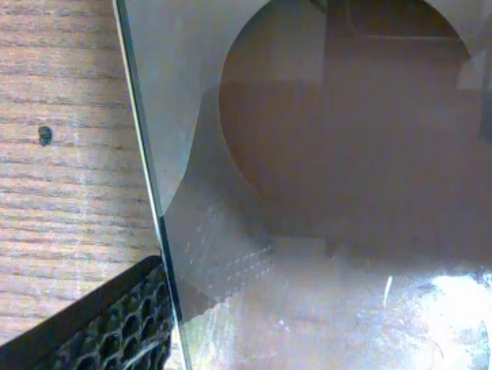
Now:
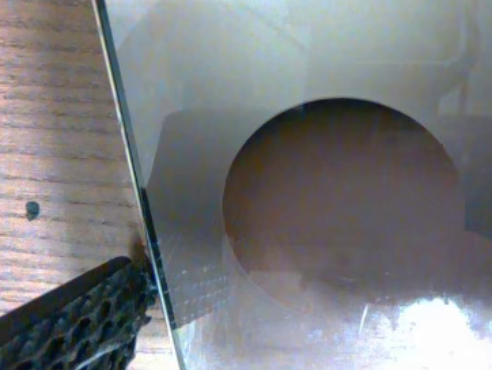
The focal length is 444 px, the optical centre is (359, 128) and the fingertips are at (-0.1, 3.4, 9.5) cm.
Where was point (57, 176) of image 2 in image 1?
[68, 98]
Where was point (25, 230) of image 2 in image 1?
[39, 157]
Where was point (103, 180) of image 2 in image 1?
[115, 101]
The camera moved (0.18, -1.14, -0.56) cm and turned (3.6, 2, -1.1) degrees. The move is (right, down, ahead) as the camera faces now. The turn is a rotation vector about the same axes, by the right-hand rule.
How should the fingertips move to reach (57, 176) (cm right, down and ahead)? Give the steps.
Same point in image 1: (68, 98)
Lens distortion: small
Corrected for the turn = (68, 98) rotated by (-3.6, -2, 1.1) degrees = (47, 120)
Shift in y = 120 - 176 = -56 px
Pixels from centre = 120 - 128 = -8 px
Depth = (focal length * move down - pixels from centre * move ahead) / shift = (444 * (-1.14) - (-8) * (-0.56)) / (-56) = (-506.16 - 4.48) / (-56) = -510.64 / (-56) = 9.1 cm
Right of the camera = (x - centre x) * depth / focal length = (57 - 359) * 9.1 / 444 = -6.2 cm
Down from the camera = (y - centre y) * depth / focal length = (176 - 128) * 9.1 / 444 = 1.0 cm
From the fingertips = (right, down, depth) - fingertips = (-6.2, 1.0, 9.1) - (-0.1, 3.4, 9.5) = (-6.1, -2.4, -0.4) cm
Between the fingers? no
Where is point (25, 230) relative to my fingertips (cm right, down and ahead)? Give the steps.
Same point in image 1: (39, 157)
Lens distortion: small
Corrected for the turn = (39, 157) rotated by (-3.6, -2, 1.1) degrees = (12, 180)
Shift in y = 180 - 230 = -50 px
Pixels from centre = 180 - 128 = 52 px
Depth = (focal length * move down - pixels from centre * move ahead) / shift = (444 * (-1.14) - 52 * (-0.56)) / (-50) = (-506.16 - (-29.12)) / (-50) = -477.04 / (-50) = 9.5 cm
Right of the camera = (x - centre x) * depth / focal length = (25 - 359) * 9.5 / 444 = -7.1 cm
Down from the camera = (y - centre y) * depth / focal length = (230 - 128) * 9.5 / 444 = 2.2 cm
From the fingertips = (right, down, depth) - fingertips = (-7.1, 2.2, 9.5) - (-0.1, 3.4, 9.5) = (-7.0, -1.2, 0.0) cm
Between the fingers? no
